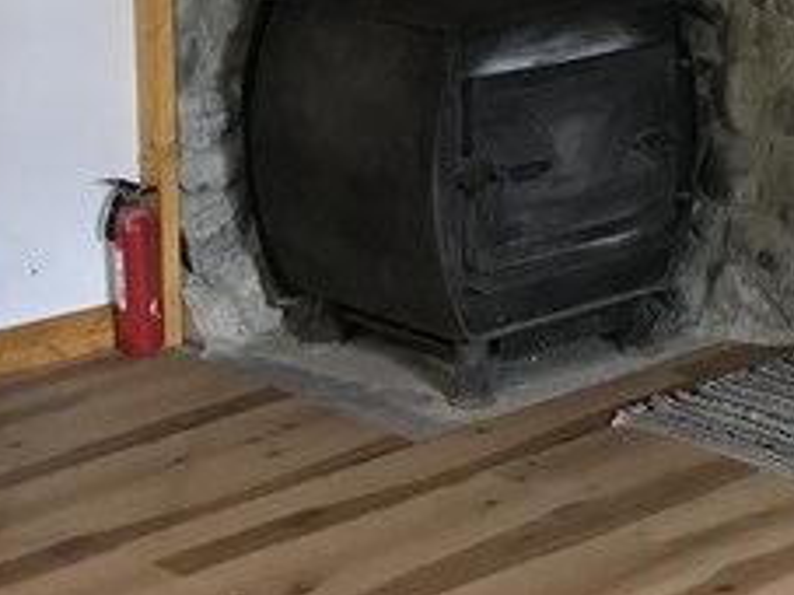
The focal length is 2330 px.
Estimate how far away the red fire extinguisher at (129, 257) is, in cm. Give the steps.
Edges: (128, 179), (134, 356)
True span ≈ 34.3 cm
Span in pixels = √((134 − 128)² + (356 − 179)²) = 177 px
Distance from the camera = focal length × true span ÷ span in pixels = 2330 × 34.3 ÷ 177 = 451.5 cm
